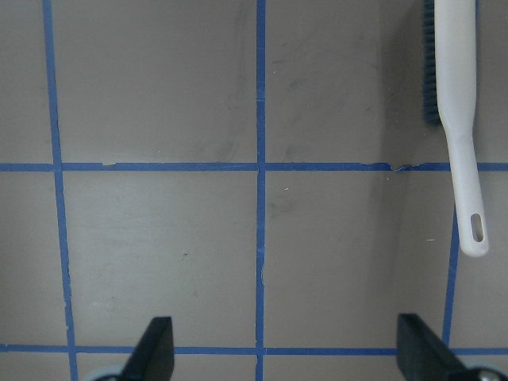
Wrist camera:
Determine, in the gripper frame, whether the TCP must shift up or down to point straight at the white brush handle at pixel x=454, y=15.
up
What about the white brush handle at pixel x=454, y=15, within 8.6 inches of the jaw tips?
no
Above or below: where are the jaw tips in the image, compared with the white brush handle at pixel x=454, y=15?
below
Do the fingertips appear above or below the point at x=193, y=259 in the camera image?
below
